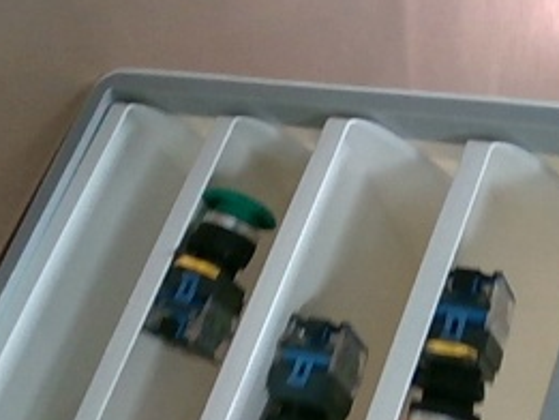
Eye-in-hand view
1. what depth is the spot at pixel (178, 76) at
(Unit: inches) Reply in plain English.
The camera is 17.3 inches from the spot at pixel (178, 76).
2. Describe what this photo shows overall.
A pale grey tray divided into long slanted compartments sits on a brownish surface. Three of the compartments hold dark parts with blue and some yellow details that look like push-button switches, and one of them has a green cap. The leftmost compartment looks empty in the visible area, and the picture is a little blurry.
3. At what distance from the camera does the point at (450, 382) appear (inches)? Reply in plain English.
Approximately 12.1 inches.
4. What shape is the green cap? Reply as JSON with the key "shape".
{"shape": "round, like a mushroom head"}
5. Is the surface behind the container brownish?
Yes, it is brownish.
